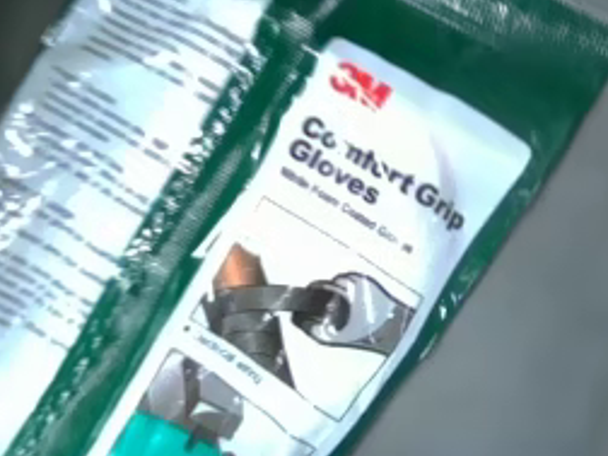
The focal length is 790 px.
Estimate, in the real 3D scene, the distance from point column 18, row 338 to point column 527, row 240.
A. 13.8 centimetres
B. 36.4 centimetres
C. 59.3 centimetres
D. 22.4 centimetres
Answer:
A
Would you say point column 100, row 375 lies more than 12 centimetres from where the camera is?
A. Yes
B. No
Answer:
A
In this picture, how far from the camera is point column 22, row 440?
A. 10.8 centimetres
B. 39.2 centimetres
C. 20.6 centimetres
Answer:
C
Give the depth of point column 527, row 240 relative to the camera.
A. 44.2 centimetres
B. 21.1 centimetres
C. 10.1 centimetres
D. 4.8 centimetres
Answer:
B
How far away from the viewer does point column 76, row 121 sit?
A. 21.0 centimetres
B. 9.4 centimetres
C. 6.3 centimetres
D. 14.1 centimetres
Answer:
A
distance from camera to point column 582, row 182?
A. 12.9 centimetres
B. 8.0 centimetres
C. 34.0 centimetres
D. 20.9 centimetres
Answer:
D
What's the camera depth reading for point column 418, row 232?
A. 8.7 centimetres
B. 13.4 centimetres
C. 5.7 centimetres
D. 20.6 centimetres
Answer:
D
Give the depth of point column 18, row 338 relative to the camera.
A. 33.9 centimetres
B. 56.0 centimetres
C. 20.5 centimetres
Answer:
C
